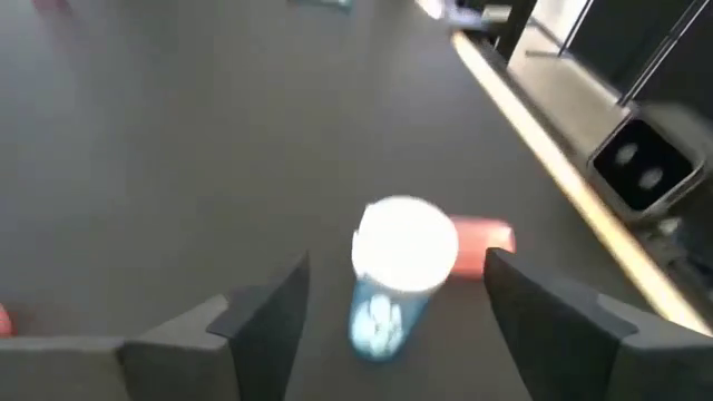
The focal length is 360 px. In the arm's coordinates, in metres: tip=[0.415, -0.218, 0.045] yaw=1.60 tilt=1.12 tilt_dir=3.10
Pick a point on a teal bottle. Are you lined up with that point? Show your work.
Teal bottle: at (397, 273)
Going straight down, the gripper lands at: (392, 267)
Gap right in the image ≈ 0.000 m
Gap up in the image ≈ -0.006 m
Image right, in the arm's axes = (cos(yaw), sin(yaw)) = (cos(1.60), sin(1.60)) = (-0.029, 1.000)
Image up, in the arm's axes = (-sin(yaw), cos(yaw)) = (-1.000, -0.029)
Move = gap right × image right + gap up × image up = 0.000 × (-0.029, 1.000) + (-0.006) × (-1.000, -0.029) = (0.006, 0.000) m
Goal = tip + move = (0.415, -0.218) + (0.006, 0.000) = (0.421, -0.218) m
Distance to move = √(0.006² + 0.000²) = 0.006 m
Lined up (within 0.02 m)? 0.006 < 0.02, so yes
